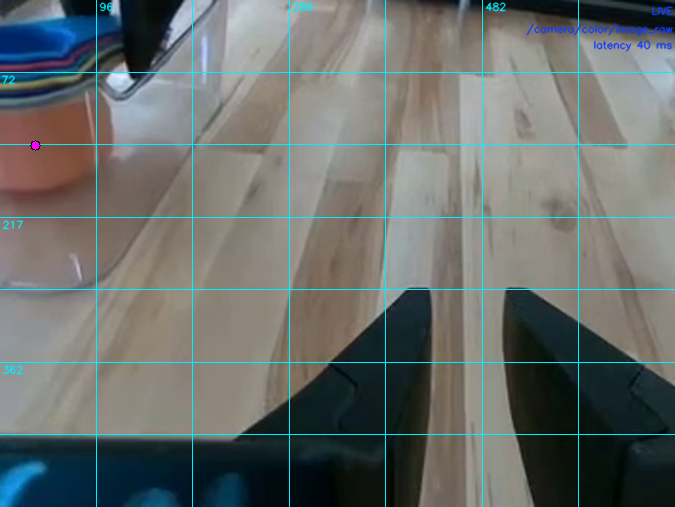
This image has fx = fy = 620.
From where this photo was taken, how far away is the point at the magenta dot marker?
32.5 centimetres
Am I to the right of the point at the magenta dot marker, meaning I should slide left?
yep
